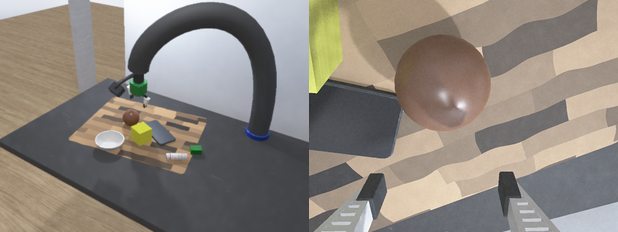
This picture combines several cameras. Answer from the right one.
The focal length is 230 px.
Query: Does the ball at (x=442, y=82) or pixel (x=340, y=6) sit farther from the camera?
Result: Pixel (x=340, y=6).
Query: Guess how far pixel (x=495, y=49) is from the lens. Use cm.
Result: 19.0cm.
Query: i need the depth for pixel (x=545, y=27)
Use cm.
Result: 18.7cm.
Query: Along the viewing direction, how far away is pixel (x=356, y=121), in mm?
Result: 196mm.
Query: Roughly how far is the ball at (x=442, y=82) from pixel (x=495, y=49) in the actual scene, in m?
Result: 0.080m.
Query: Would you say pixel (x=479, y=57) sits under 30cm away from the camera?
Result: Yes.
